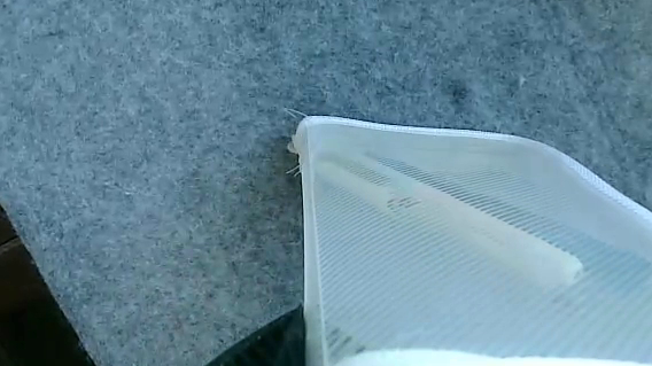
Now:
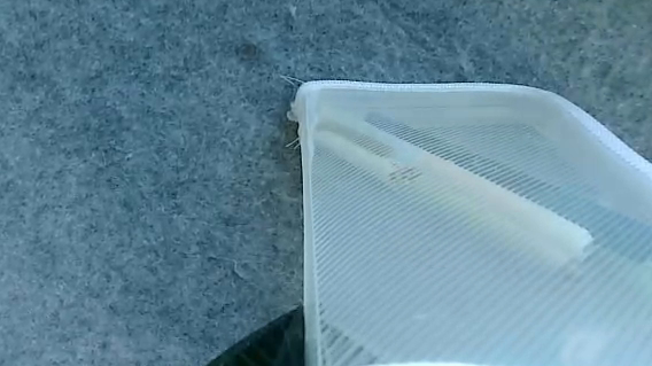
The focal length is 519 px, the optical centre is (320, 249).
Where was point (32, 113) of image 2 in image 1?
[247, 61]
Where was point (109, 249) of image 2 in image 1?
[256, 212]
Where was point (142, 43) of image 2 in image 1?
[374, 46]
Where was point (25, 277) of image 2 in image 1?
[169, 201]
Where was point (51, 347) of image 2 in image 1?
[161, 274]
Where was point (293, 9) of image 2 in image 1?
[521, 79]
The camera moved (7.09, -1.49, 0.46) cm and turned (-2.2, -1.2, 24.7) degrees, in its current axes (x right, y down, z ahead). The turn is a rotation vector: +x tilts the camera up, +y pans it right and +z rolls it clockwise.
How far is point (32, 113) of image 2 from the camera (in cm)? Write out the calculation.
Same point in image 1: (247, 61)
Lens distortion: small
Without the rotation = (247, 61) rotated by (2.2, 1.2, -24.7) degrees = (180, 86)
Parallax in x = 180 - 32 = 148 px
Pixels from centre = 180 - 320 = -140 px
Depth = (focal length × move right - pixels from centre × move ahead) / parallax = (519 × 7.09 - (-140) × 0.46) / 148 = (3679.71 - (-64.4)) / 148 = 3744.11 / 148 = 25.3 cm
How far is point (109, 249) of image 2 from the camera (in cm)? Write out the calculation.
Same point in image 1: (256, 212)
Lens distortion: small
Without the rotation = (256, 212) rotated by (2.2, 1.2, -24.7) degrees = (253, 221)
Parallax in x = 253 - 109 = 144 px
Pixels from centre = 253 - 320 = -67 px
Depth = (focal length × move right - pixels from centre × move ahead) / parallax = (519 × 7.09 - (-67) × 0.46) / 144 = (3679.71 - (-30.82)) / 144 = 3710.53 / 144 = 25.8 cm
